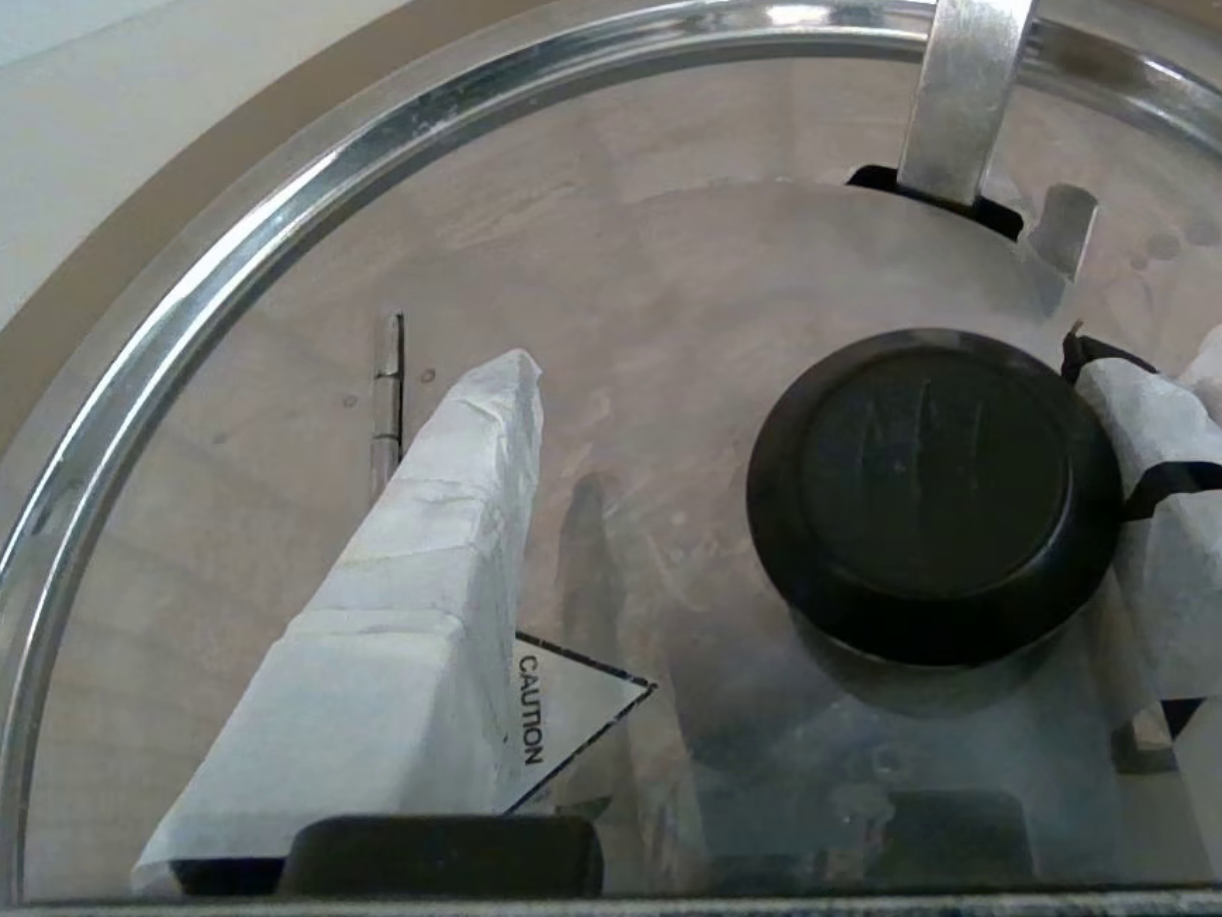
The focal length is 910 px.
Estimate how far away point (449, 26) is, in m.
0.19
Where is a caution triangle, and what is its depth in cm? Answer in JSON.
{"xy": [573, 712], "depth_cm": 12.3}
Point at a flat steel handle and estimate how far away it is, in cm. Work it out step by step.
Position in the image: (974, 59)
Edges: (928, 38), (1018, 59)
Apparent span = √((1018 − 928)² + (59 − 38)²) = 92 px
Real span ≈ 1.4 cm
Depth = focal length × real span / apparent span = 910 × 1.4 / 92 = 13.8 cm
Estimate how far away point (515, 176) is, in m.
0.18
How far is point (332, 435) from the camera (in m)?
0.15
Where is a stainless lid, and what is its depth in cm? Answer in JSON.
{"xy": [700, 324], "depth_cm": 14.5}
